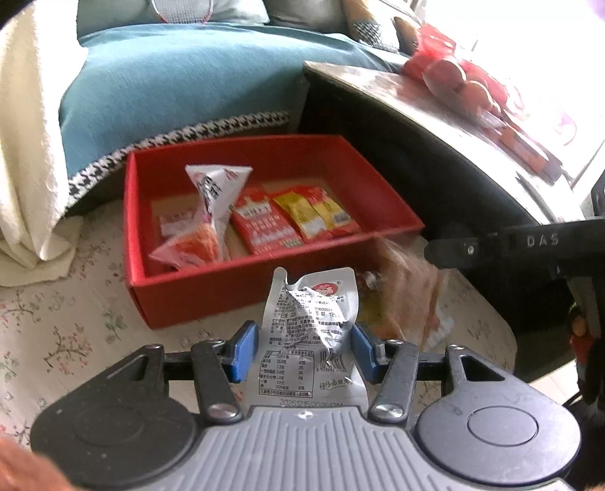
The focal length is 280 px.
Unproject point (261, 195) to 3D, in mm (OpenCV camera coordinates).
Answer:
(-52, -81, 336)

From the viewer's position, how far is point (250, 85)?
1.069 feet

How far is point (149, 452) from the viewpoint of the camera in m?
0.041

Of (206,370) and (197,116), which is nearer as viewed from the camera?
(206,370)

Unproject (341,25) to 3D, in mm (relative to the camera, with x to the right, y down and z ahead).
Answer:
(174, -1107, 963)

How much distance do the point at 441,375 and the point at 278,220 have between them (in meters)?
0.257

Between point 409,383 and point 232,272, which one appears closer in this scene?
point 409,383

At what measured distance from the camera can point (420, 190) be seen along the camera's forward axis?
0.362 metres

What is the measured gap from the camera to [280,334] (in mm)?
137

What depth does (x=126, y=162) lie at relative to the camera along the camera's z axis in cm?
26.0

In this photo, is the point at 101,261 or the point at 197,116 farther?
the point at 197,116

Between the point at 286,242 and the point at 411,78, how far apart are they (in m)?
0.668

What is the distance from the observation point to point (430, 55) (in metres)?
0.518

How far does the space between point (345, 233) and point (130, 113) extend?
0.928 ft

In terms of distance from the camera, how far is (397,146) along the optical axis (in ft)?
1.146

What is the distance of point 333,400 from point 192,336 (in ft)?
0.493

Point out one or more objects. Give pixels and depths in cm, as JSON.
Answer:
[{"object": "blue sofa cushion", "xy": [181, 83], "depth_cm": 25.4}, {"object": "crumpled silver snack packet", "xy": [306, 321], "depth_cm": 13.7}, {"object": "open red box", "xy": [246, 291], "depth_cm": 23.1}, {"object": "red packet", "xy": [261, 223], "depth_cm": 30.8}, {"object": "white-and-orange packet", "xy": [212, 211], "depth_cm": 25.9}]

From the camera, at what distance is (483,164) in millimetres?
293
